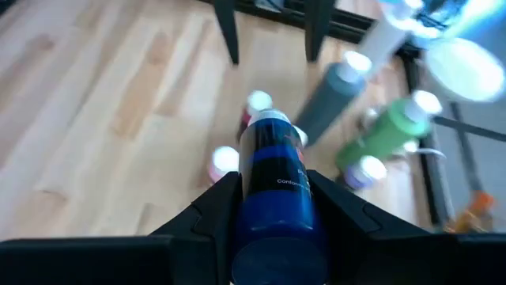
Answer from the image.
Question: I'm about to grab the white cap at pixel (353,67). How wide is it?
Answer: 2.9 cm.

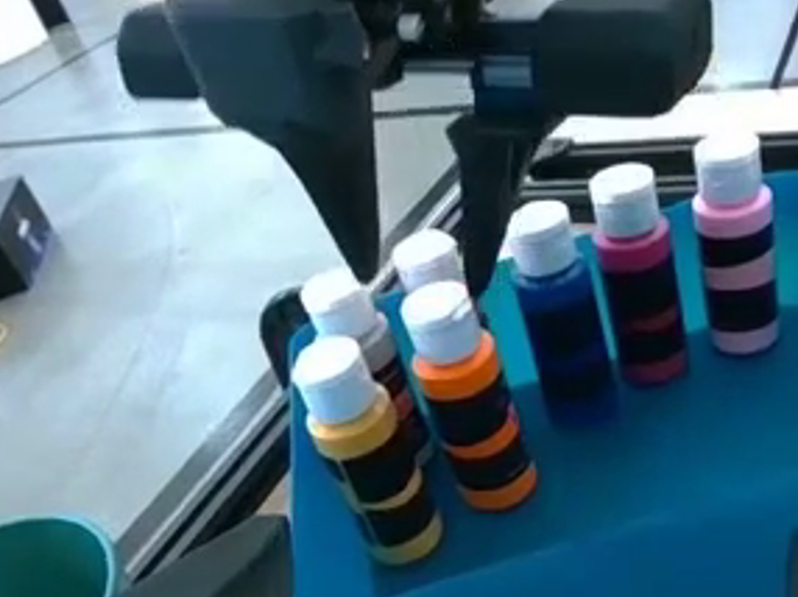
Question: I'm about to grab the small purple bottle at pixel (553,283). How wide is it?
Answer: 3.2 cm.

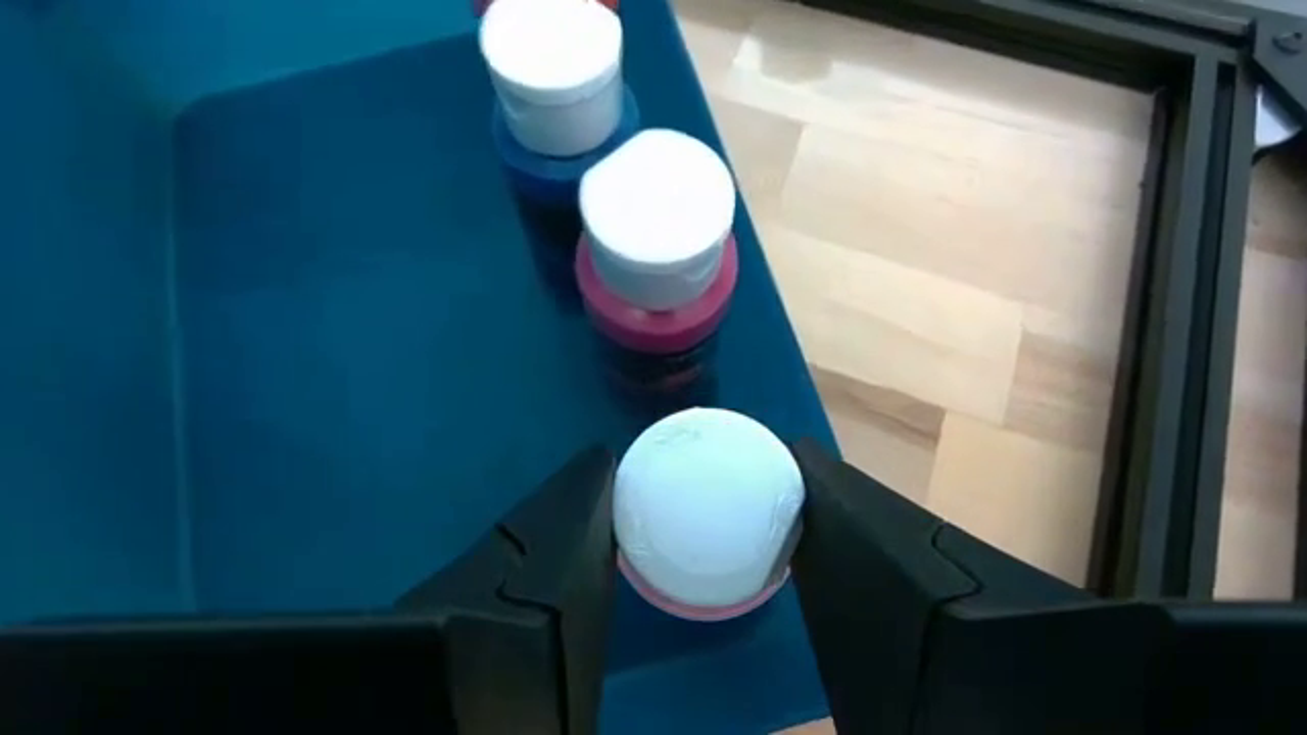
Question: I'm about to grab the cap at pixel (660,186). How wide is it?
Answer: 2.5 cm.

